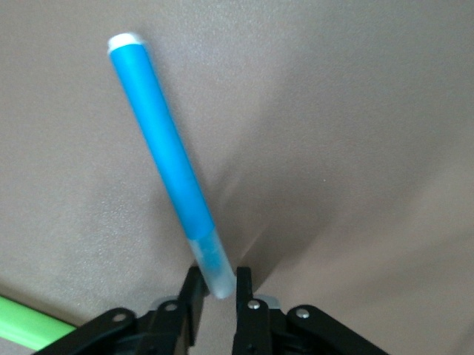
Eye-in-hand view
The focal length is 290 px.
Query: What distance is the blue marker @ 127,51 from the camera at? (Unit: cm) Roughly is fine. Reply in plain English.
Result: From the viewpoint of this photo, the blue marker @ 127,51 is 12 cm away.
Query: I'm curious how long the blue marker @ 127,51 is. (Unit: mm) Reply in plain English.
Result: The physical length of the blue marker @ 127,51 comes to roughly 134 mm.
